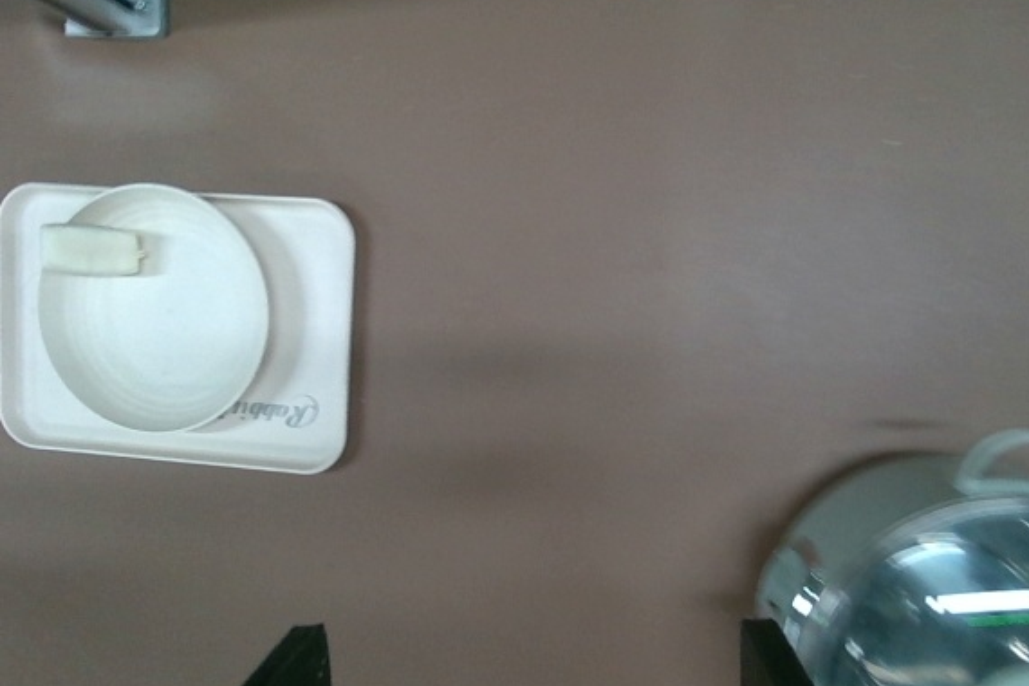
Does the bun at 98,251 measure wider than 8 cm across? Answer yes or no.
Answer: no
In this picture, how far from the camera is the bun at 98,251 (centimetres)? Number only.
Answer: 56.8
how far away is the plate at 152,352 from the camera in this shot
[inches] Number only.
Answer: 22.9
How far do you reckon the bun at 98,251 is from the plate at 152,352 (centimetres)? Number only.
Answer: 9.1
